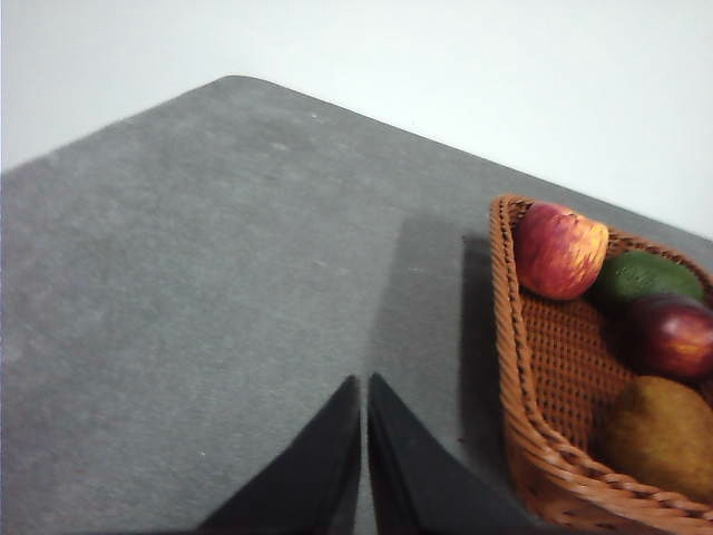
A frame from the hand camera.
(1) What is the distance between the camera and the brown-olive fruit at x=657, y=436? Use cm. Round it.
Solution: Looks like 25 centimeters.
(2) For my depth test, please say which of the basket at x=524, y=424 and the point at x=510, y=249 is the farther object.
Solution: Probably the point at x=510, y=249.
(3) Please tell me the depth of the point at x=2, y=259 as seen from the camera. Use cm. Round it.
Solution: Roughly 28 centimeters from the viewpoint.
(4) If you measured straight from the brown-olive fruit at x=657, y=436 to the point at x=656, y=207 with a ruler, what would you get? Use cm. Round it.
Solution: It comes to 56 centimeters.
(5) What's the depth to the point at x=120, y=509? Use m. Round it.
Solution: 0.19 meters from the camera.
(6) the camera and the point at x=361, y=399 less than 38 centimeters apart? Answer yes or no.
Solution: yes
